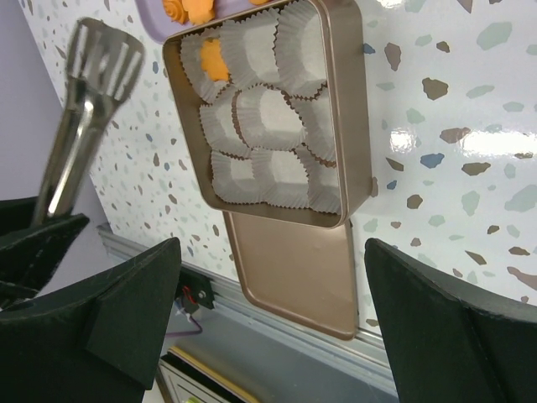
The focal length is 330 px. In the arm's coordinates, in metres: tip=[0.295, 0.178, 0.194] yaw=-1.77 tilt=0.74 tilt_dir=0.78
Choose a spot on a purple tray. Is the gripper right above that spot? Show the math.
Purple tray: at (157, 23)
Going straight down, the gripper lands at: (404, 146)
Offset right in the image ≈ -0.303 m
Offset up in the image ≈ 0.096 m
Image right, in the arm's axes = (cos(yaw), sin(yaw)) = (cos(-1.77), sin(-1.77)) = (-0.198, -0.980)
Image up, in the arm's axes = (-sin(yaw), cos(yaw)) = (0.980, -0.198)
Move = offset right × image right + offset up × image up = -0.303 × (-0.198, -0.980) + 0.096 × (0.980, -0.198) = (0.154, 0.278) m
New position = tip + move = (0.295, 0.178) + (0.154, 0.278) = (0.449, 0.456) m
Length of the move = √(0.154² + 0.278²) = 0.318 m
Lined up (within 0.02 m)? 0.318 ≥ 0.02, so no
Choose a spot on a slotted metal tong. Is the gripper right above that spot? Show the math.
Slotted metal tong: at (105, 58)
Going straight down, the gripper lands at: (404, 146)
Offset right in the image ≈ -0.200 m
Offset up in the image ≈ 0.068 m
Image right, in the arm's axes = (cos(yaw), sin(yaw)) = (cos(-1.77), sin(-1.77)) = (-0.198, -0.980)
Image up, in the arm's axes = (-sin(yaw), cos(yaw)) = (0.980, -0.198)
Move = offset right × image right + offset up × image up = -0.200 × (-0.198, -0.980) + 0.068 × (0.980, -0.198) = (0.106, 0.183) m
New position = tip + move = (0.295, 0.178) + (0.106, 0.183) = (0.401, 0.361) m
Length of the move = √(0.106² + 0.183²) = 0.211 m
Lined up (within 0.02 m)? 0.211 ≥ 0.02, so no
